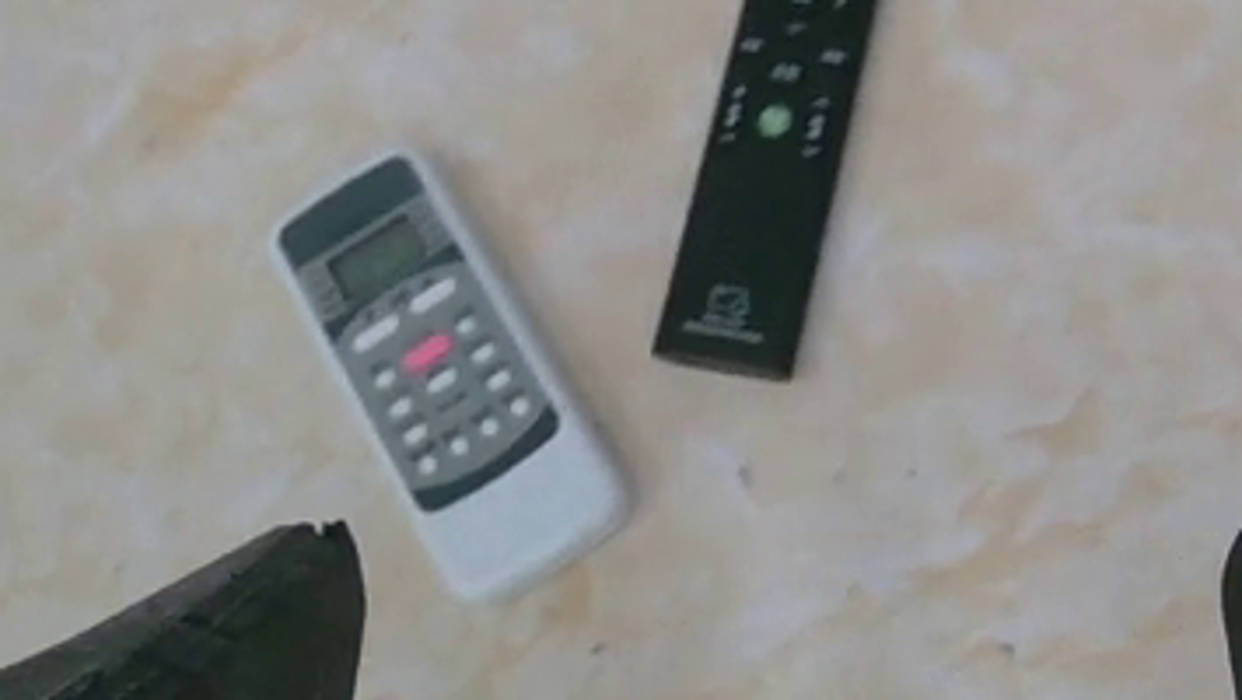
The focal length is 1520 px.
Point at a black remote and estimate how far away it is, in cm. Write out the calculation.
Position in the image: (729, 327)
Opposite edges: (716, 110), (845, 143)
Span in pixels = √((845 - 716)² + (143 - 110)²) = 133 px
Actual span ≈ 3.8 cm
Distance = focal length × actual span / span in pixels = 1520 × 3.8 / 133 = 43.4 cm
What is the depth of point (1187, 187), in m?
0.419
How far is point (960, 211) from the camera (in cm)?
42.6
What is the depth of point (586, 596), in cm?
40.7
